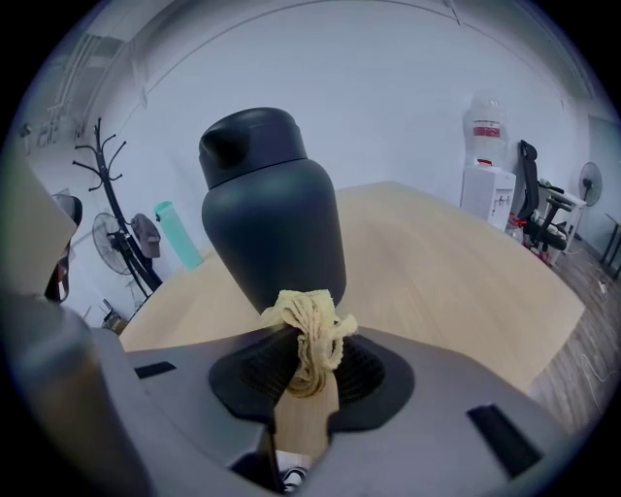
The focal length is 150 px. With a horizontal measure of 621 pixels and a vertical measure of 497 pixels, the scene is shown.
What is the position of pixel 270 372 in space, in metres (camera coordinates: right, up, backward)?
(-0.027, -0.074, -0.072)

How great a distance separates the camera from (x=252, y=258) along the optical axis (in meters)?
0.109

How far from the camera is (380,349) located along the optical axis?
0.066 m

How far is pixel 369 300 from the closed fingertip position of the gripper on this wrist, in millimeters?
119

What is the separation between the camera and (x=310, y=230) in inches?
4.48

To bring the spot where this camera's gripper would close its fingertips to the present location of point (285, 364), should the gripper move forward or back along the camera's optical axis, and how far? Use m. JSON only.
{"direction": "back", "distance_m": 0.021}

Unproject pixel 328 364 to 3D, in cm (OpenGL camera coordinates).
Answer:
(0.9, -7.7, -8.5)

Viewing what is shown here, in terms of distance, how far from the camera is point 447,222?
0.304 meters

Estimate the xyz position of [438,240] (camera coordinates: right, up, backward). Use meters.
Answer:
(0.260, 0.020, -0.258)

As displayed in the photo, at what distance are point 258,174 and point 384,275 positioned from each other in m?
0.220

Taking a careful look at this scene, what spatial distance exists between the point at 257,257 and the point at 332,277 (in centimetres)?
7.5

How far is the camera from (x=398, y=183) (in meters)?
0.765

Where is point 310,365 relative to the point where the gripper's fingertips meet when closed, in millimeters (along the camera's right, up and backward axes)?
(4, -31, 16)

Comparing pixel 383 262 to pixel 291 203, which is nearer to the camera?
pixel 291 203

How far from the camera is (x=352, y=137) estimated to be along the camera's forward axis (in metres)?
0.794

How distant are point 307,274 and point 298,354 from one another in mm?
64

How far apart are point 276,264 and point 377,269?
0.609ft

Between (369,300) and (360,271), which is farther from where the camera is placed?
(360,271)

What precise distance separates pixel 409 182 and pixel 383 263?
0.991 metres

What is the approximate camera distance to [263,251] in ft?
0.349

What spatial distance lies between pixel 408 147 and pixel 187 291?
1329 mm

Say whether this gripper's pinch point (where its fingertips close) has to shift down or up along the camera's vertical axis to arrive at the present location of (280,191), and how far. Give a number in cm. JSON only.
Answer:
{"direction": "up", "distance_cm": 9.2}

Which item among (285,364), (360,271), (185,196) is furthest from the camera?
(185,196)

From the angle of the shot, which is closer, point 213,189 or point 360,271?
point 213,189

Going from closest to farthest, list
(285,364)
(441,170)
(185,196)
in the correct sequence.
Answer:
(285,364) → (441,170) → (185,196)

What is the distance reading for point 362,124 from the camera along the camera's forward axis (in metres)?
0.745

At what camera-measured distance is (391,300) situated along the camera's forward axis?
0.181 m
